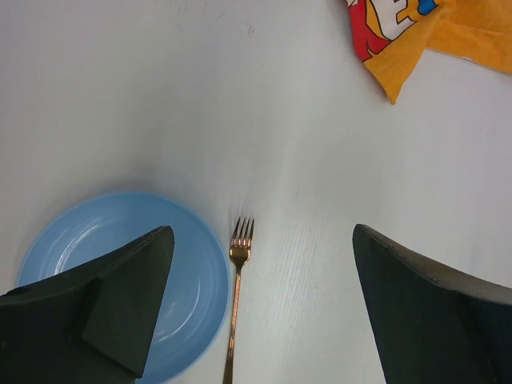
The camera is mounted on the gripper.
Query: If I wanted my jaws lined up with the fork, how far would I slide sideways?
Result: left: 2.2 cm
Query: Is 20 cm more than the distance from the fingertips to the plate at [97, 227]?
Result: no
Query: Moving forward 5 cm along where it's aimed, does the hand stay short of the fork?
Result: yes
